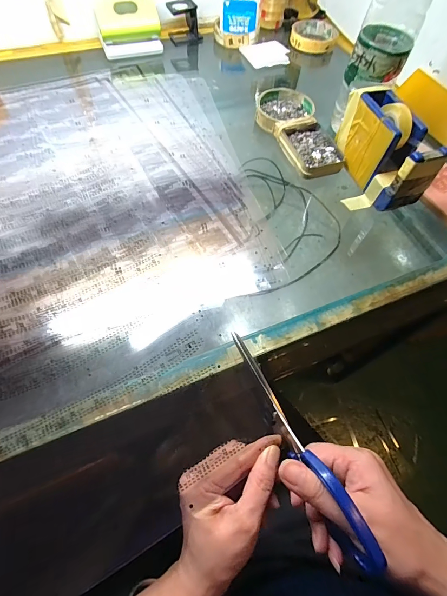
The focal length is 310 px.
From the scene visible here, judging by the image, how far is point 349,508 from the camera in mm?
199

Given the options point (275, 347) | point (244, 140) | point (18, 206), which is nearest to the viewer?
point (275, 347)

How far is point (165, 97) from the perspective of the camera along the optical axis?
489mm

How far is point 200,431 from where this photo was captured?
47.2 centimetres

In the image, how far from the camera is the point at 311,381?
1.121 metres

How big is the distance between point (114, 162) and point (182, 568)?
422 mm

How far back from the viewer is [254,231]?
0.365 metres

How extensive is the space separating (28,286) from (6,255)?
5.0cm

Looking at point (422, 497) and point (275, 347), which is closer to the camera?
point (275, 347)

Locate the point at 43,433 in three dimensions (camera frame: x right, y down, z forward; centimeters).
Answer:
(-14.6, 11.0, 25.5)

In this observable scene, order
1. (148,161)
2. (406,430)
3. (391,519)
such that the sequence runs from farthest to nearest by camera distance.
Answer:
1. (406,430)
2. (148,161)
3. (391,519)

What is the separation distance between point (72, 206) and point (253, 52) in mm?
453

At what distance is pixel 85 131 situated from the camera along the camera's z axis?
0.437 metres

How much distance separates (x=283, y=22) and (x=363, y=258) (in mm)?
508

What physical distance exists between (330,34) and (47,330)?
737mm

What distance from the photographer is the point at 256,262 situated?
1.141 ft

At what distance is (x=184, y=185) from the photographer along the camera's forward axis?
1.298 feet

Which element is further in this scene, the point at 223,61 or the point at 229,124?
the point at 229,124

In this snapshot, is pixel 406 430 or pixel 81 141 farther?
pixel 406 430

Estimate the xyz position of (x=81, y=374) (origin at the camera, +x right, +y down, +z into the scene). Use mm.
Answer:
(-124, 67, 275)

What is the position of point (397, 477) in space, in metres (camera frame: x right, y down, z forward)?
(0.536, 0.555, 0.970)

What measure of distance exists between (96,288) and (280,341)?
0.616 ft

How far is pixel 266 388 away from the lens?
255mm
